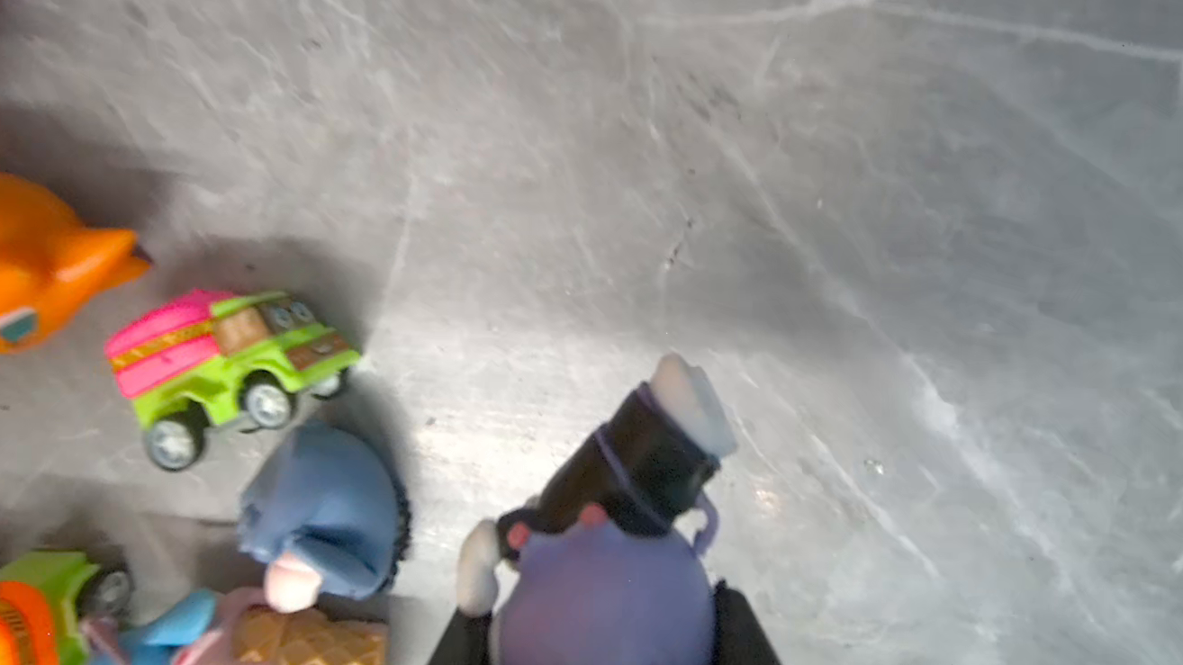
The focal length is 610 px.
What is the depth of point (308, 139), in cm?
15.9
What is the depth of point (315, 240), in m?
0.163
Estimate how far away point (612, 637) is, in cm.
7.7
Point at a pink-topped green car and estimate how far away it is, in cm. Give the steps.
Pixel: (222, 355)
Edges: (205, 290), (263, 428)
Apparent size = √((263 - 205)² + (428 - 290)²) = 150 px
Real size ≈ 3.6 cm
Distance = focal length × real size / apparent size = 610 × 3.6 / 150 = 14.6 cm
